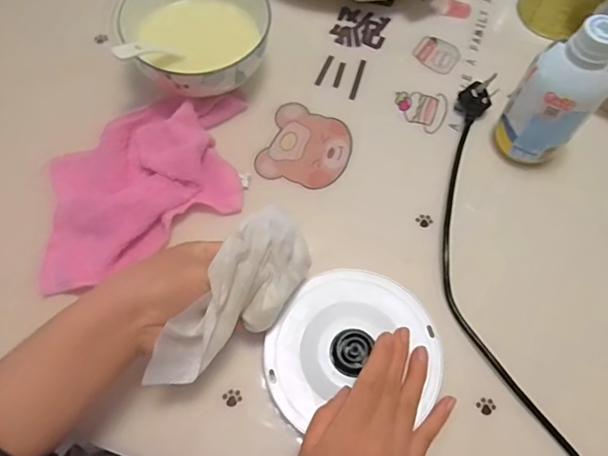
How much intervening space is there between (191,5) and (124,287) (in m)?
0.322

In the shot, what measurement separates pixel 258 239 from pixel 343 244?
0.104 metres

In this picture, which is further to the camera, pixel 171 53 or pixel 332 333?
pixel 171 53

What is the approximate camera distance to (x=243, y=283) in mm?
357

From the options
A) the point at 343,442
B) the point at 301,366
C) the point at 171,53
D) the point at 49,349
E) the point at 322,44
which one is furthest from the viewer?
the point at 322,44

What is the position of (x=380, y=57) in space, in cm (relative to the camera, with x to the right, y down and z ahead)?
(8.2, -18.4, 54.2)

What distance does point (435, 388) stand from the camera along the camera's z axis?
1.265 feet

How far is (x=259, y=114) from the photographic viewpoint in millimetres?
506

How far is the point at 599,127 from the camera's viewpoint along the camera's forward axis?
499 mm

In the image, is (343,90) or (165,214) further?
(343,90)

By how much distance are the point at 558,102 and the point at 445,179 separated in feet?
0.387

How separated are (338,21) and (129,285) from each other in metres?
0.390

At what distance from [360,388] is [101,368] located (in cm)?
17.4

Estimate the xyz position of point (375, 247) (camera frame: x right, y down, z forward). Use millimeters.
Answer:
(63, 17, 443)

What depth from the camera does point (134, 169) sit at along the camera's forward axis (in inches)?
18.67

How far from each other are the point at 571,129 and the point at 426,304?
19.3 cm

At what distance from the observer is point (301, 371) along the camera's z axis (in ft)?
1.279

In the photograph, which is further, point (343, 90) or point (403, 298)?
point (343, 90)

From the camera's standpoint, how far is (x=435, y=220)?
464mm

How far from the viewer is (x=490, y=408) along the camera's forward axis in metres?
0.395

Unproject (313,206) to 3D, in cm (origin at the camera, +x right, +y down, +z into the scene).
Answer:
(0.9, -1.9, 45.6)

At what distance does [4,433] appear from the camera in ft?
0.912

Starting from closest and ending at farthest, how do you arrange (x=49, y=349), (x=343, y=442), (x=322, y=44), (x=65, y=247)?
(x=49, y=349) < (x=343, y=442) < (x=65, y=247) < (x=322, y=44)
